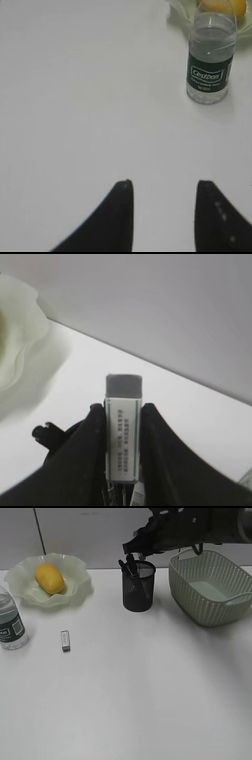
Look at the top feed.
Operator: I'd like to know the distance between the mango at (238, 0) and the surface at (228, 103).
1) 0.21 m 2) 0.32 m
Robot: 1
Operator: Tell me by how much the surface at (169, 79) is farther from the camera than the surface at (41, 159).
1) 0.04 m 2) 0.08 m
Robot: 2
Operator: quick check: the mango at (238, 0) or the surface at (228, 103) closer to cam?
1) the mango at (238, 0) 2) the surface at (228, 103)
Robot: 2
